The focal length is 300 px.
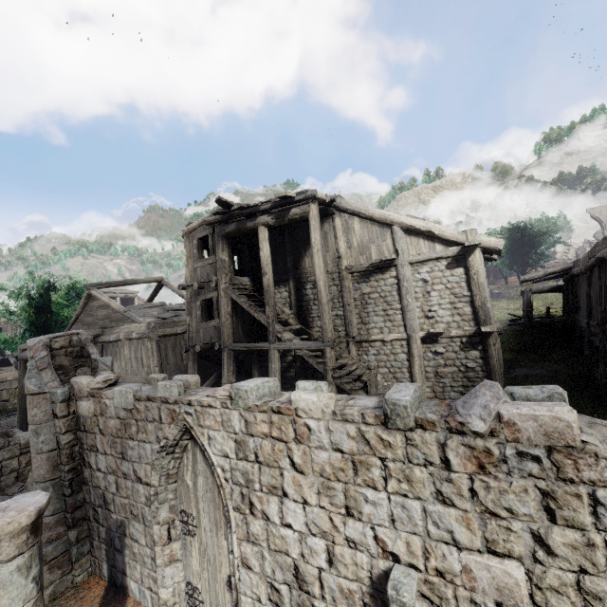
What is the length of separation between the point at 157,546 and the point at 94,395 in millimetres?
3394

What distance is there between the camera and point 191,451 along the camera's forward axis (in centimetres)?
588

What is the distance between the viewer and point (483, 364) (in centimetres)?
1048

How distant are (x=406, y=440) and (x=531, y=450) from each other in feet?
4.05

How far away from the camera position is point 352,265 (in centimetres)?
1271

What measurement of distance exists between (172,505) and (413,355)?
29.0ft

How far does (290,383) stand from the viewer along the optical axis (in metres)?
14.0

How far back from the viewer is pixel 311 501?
4285 mm

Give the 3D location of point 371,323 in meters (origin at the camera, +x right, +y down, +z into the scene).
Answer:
(2.75, 0.83, 12.30)

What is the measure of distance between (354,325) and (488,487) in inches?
369

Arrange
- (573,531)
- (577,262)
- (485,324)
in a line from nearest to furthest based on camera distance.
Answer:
(573,531)
(485,324)
(577,262)

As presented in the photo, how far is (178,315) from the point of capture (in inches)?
742

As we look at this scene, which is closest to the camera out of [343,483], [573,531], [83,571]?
[573,531]

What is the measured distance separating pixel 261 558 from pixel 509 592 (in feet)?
10.9

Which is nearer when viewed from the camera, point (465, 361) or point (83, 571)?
point (83, 571)

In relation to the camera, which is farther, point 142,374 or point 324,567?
point 142,374

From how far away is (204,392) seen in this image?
229 inches

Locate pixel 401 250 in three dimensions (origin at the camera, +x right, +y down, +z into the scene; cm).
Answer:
(378, -202, 1167)

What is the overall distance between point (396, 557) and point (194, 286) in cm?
1204

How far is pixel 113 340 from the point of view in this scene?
1767 centimetres

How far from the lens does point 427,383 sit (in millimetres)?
11289

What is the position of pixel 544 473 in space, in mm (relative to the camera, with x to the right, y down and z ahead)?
(2387, 1684, 3002)

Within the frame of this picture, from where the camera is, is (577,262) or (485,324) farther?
(577,262)
